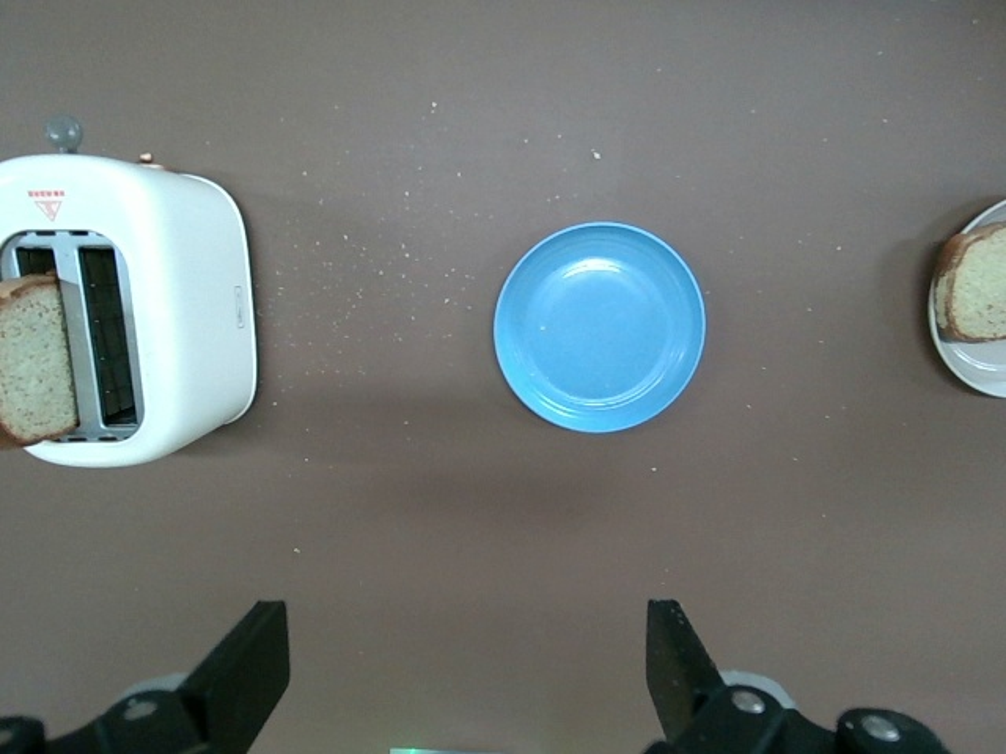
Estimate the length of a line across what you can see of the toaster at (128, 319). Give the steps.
Actual size: about 21.2 cm
Edge pixels: (116, 161), (140, 462)
Apparent size = sqrt((140 - 116)^2 + (462 - 161)^2) = 302 px
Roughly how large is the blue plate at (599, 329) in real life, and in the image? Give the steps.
Actual size: about 19.7 cm
Edge pixels: (494, 327), (704, 327)
Apparent size = 704 - 494 = 210 px
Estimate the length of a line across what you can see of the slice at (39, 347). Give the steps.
Actual size: about 11.0 cm
Edge pixels: (39, 275), (39, 440)
Apparent size = 440 - 275 = 165 px
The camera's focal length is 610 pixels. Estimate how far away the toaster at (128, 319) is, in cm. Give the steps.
Distance = focal length * actual size / apparent size = 610 * 21.2 / 302 = 42.8 cm
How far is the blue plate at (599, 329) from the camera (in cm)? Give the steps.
Distance = focal length * actual size / apparent size = 610 * 19.7 / 210 = 57.2 cm
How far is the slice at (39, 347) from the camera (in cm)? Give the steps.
Distance = focal length * actual size / apparent size = 610 * 11.0 / 165 = 40.7 cm
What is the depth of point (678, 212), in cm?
57.4
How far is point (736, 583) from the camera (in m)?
0.655
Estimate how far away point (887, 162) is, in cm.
56.9
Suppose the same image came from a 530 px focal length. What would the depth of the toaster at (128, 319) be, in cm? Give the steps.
Distance = focal length * actual size / apparent size = 530 * 21.2 / 302 = 37.2 cm
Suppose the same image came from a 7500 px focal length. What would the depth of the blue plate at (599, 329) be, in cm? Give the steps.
Distance = focal length * actual size / apparent size = 7500 * 19.7 / 210 = 703.6 cm
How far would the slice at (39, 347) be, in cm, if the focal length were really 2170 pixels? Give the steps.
Distance = focal length * actual size / apparent size = 2170 * 11.0 / 165 = 144.7 cm
